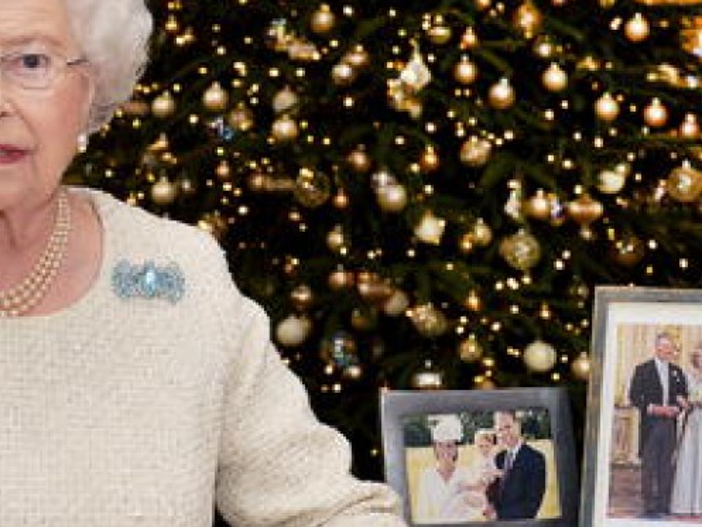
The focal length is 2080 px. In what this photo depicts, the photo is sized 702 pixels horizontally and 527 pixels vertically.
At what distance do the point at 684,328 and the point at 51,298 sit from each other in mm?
764

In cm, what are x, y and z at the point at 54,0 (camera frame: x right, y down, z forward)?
(-31, -28, 217)

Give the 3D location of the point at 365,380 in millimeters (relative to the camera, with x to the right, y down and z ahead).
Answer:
(36, 297, 5270)

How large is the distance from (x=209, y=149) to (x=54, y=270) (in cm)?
300

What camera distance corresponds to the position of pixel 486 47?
5.04 m

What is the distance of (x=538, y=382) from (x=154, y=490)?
305cm

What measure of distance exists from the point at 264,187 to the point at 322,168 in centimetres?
15

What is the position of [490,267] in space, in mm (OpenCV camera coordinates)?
(342, 10, 5092)

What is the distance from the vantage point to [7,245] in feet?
7.44

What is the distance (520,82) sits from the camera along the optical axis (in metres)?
5.23

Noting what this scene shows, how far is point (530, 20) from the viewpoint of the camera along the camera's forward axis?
16.5 feet

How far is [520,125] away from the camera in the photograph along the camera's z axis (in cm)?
515

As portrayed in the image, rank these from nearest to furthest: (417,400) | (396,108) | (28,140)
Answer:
(28,140) < (417,400) < (396,108)

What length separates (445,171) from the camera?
5.20m

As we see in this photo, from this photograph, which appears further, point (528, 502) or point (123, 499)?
point (528, 502)

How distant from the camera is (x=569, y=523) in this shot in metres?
2.60

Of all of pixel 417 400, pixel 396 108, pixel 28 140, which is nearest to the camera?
pixel 28 140

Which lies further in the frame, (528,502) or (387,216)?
(387,216)

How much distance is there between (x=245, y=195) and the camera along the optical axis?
5.39 metres

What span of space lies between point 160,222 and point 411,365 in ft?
8.89

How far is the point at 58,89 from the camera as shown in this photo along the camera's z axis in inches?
85.4

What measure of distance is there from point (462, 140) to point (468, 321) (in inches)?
18.2

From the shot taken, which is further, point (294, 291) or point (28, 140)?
point (294, 291)
